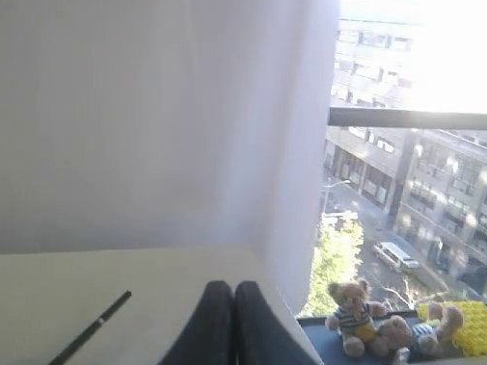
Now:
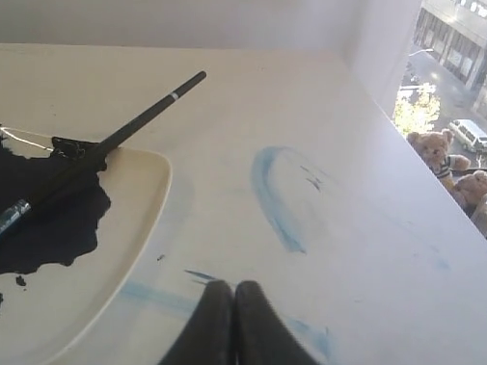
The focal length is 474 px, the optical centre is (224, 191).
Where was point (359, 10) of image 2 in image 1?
[264, 205]
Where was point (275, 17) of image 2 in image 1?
[193, 214]
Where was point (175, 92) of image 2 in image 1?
[101, 318]
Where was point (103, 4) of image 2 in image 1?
[37, 212]
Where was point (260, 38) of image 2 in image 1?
[182, 231]
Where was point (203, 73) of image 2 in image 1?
[129, 293]
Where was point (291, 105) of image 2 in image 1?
hidden
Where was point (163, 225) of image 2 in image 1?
out of view
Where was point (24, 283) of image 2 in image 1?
out of view
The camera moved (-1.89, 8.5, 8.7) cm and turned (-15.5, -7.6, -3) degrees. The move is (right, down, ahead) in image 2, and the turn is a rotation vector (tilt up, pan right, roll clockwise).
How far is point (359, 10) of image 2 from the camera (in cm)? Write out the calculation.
In image 1: (264, 205)
Lens distortion: small
With the camera's turn undone = (264, 205) rotated by (15.5, 7.6, 3) degrees = (334, 77)
Shift in y = 77 − 10 = 67 px
Pixels from centre = 77 − 191 = -114 px
Depth = (focal length × move down − pixels from centre × move ahead) ÷ shift = (474 × 8.5 − (-114) × 8.7) ÷ 67 = (4029 − (-991.8)) ÷ 67 = 5020.8 ÷ 67 = 74.9 cm
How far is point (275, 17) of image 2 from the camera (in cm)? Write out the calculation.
In image 1: (193, 214)
Lens distortion: small
With the camera's turn undone = (193, 214) rotated by (15.5, 7.6, 3) degrees = (259, 84)
Shift in y = 84 − 17 = 67 px
Pixels from centre = 84 − 191 = -107 px
Depth = (focal length × move down − pixels from centre × move ahead) ÷ shift = (474 × 8.5 − (-107) × 8.7) ÷ 67 = (4029 − (-930.9)) ÷ 67 = 4959.9 ÷ 67 = 74.0 cm
